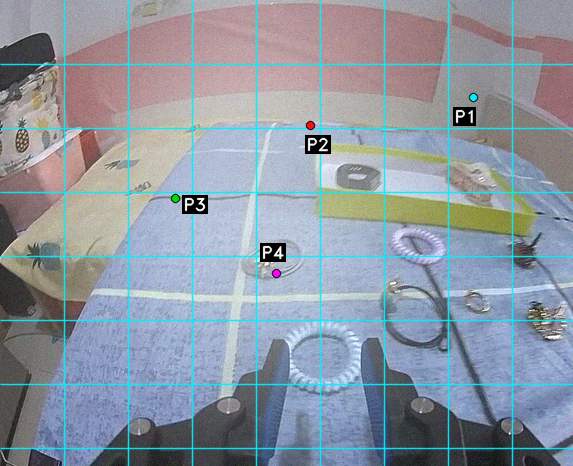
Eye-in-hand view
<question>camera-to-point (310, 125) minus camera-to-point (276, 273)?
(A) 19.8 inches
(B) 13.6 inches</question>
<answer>B</answer>
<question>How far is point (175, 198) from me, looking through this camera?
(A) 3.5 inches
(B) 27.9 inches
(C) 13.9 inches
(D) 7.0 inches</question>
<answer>C</answer>
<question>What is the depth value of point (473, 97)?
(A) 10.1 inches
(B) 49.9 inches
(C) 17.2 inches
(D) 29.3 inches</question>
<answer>B</answer>
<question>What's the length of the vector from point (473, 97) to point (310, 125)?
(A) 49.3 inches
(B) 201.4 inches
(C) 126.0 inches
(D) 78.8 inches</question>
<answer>A</answer>
